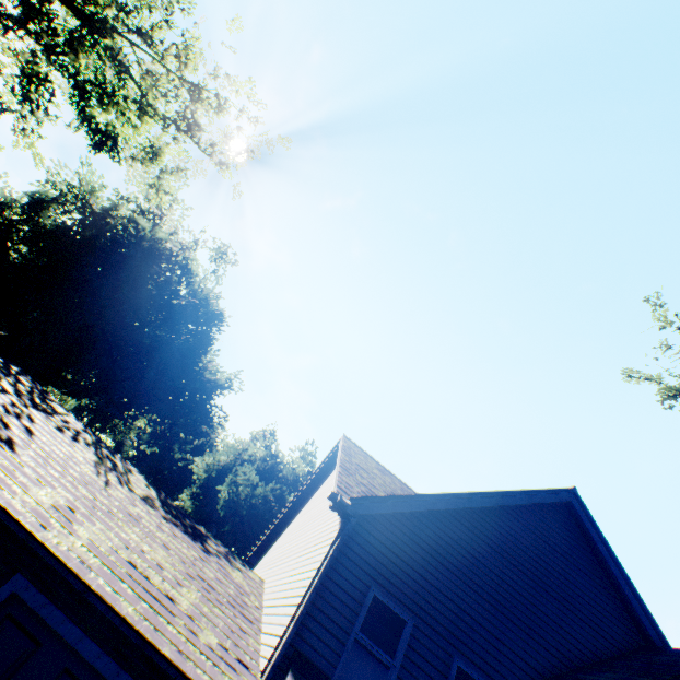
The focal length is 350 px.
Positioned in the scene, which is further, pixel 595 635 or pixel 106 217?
pixel 106 217

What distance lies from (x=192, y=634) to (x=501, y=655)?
608 centimetres

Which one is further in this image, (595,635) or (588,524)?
(588,524)

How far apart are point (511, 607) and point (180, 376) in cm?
3481

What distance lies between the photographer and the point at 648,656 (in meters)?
7.60

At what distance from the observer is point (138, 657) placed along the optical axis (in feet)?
17.3

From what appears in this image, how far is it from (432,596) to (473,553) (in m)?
1.51

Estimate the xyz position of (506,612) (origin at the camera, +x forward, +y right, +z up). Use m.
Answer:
(7.64, 3.62, -5.93)

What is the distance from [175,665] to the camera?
14.6 feet

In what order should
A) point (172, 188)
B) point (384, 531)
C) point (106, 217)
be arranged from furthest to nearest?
point (106, 217) → point (172, 188) → point (384, 531)

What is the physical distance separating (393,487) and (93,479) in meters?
8.63

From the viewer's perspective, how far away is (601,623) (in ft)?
27.3

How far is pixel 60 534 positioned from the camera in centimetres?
505

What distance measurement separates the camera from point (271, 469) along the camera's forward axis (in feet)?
148

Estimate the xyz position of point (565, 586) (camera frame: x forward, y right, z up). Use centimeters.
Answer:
(852, 548, -598)

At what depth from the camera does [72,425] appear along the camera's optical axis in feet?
33.3

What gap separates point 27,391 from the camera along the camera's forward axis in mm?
9841

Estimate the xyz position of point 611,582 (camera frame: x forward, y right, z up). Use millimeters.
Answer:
(8994, 6969, -6212)

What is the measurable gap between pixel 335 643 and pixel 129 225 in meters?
35.1

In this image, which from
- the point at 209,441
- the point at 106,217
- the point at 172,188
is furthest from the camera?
the point at 209,441

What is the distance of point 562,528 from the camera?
31.0 ft

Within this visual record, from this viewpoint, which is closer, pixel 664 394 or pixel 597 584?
pixel 597 584

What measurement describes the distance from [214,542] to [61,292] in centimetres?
2614
